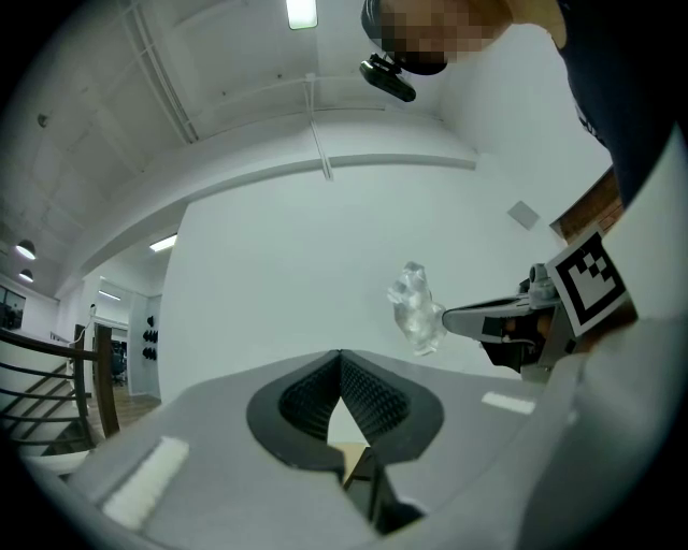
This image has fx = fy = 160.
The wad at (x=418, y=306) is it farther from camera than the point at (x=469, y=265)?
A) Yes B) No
B)
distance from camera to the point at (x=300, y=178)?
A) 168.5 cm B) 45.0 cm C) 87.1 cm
C)
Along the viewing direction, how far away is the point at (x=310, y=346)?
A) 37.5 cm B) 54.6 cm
B)
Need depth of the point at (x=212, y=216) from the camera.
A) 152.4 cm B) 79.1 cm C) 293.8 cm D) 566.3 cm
B)
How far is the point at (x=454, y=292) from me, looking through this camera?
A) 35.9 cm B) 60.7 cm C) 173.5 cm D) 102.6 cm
B)
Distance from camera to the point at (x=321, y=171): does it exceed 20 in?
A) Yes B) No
A)
